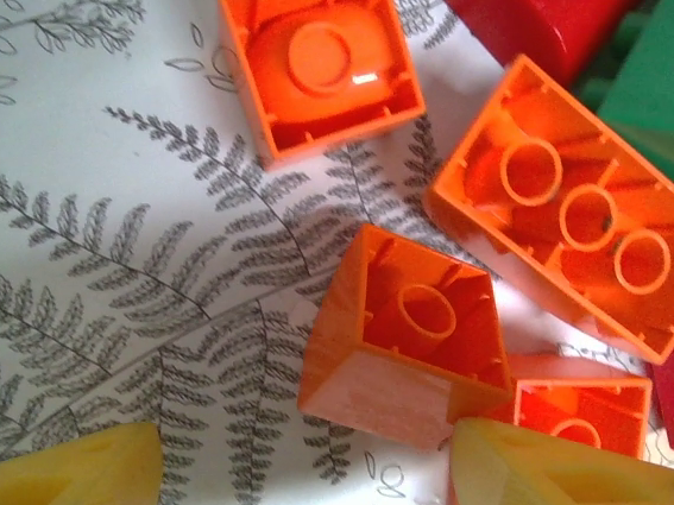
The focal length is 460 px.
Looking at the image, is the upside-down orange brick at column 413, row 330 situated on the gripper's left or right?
Right.
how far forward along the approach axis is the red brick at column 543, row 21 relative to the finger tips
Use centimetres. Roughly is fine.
4 cm.
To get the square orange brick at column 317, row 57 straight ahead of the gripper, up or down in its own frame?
Up.
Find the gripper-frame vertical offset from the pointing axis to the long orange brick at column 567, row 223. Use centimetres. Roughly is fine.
4 cm up.
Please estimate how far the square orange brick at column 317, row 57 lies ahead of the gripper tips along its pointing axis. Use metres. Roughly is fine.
0.03 m.
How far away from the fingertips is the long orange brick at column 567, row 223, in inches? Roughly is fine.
3 in.
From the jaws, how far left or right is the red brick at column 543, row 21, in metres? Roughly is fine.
0.05 m to the right.
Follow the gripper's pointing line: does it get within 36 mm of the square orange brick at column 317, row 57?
No.
